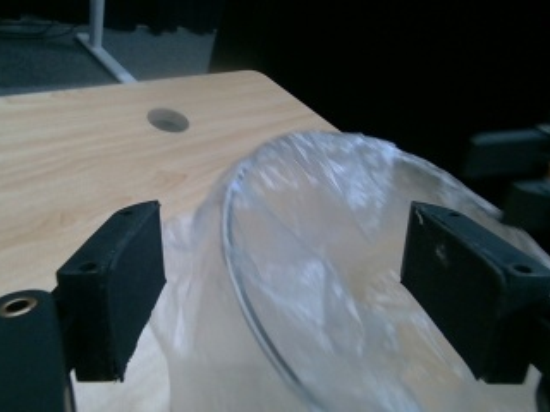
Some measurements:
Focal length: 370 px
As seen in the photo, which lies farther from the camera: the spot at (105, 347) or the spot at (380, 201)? The spot at (380, 201)
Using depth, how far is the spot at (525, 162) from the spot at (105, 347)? 9.4 inches
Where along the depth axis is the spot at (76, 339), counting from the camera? 2.6 inches
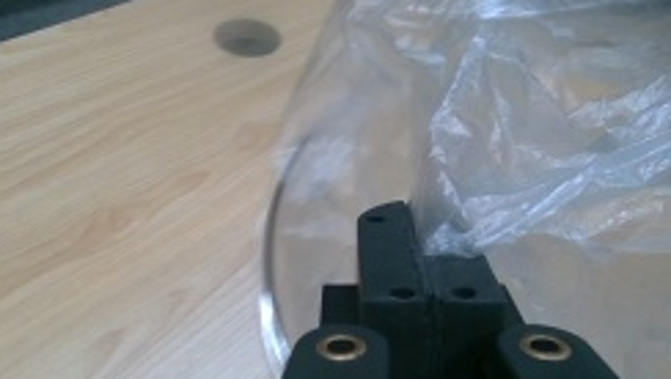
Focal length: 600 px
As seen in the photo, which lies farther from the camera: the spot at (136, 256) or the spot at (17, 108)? The spot at (17, 108)
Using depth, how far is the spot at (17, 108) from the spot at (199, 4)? 6.6 inches
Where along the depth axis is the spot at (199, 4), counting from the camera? 18.7 inches
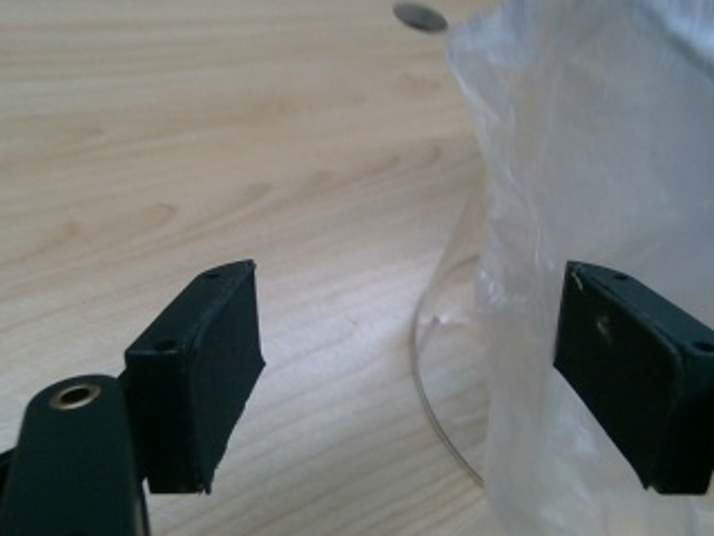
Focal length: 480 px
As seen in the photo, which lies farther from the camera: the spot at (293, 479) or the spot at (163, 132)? The spot at (163, 132)
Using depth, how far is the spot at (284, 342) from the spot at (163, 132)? 5.5 inches
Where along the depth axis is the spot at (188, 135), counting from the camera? 10.4 inches
